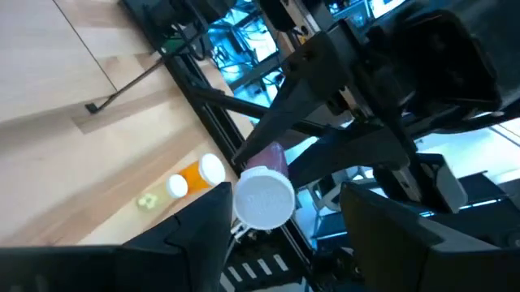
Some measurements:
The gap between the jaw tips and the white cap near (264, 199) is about 10 mm.
